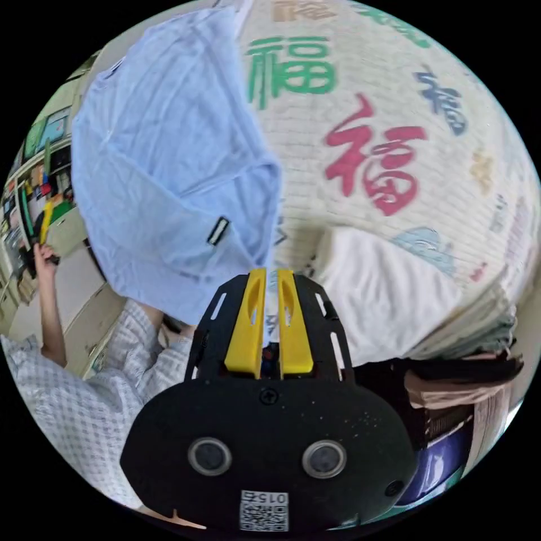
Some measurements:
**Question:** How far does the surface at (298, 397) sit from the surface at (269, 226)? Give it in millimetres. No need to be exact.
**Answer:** Around 200 millimetres.

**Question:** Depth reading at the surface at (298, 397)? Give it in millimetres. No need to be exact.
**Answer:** Around 44 millimetres.

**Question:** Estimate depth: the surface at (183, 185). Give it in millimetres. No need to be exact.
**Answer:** Around 180 millimetres.

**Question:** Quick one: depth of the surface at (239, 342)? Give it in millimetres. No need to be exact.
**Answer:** Around 69 millimetres.

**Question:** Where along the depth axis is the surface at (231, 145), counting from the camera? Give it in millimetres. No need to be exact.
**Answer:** Around 143 millimetres.

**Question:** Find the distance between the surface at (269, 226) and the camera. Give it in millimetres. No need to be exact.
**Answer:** Around 210 millimetres.

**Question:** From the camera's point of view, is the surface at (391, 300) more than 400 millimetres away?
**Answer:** No.

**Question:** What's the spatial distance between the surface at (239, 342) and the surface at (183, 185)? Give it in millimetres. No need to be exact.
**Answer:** Around 223 millimetres.

